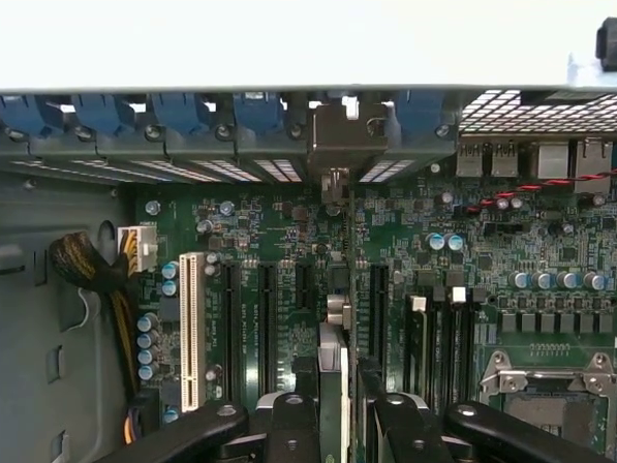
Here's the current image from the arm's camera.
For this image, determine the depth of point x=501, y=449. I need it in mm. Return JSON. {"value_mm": 86}
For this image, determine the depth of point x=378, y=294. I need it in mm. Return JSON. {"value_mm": 221}
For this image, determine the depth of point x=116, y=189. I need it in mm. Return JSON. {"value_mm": 217}
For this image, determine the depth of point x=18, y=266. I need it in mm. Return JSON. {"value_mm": 151}
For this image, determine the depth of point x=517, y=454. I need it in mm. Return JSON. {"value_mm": 83}
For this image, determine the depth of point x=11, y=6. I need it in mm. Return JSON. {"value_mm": 72}
